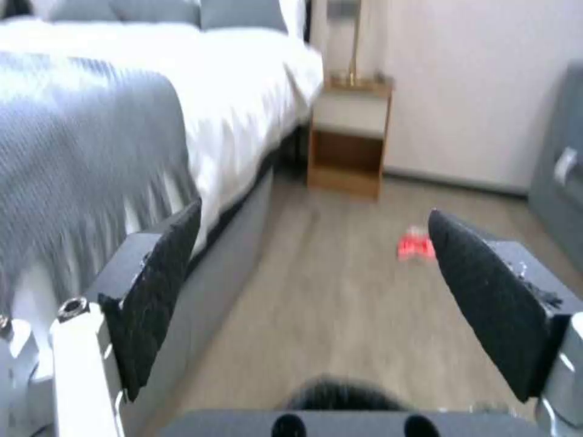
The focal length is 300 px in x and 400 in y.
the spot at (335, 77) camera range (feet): 5.1
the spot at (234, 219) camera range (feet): 3.0
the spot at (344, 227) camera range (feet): 4.5
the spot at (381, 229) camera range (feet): 4.5
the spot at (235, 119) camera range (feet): 2.4
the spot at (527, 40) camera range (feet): 4.8
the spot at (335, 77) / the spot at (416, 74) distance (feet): 1.6
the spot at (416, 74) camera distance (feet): 5.4
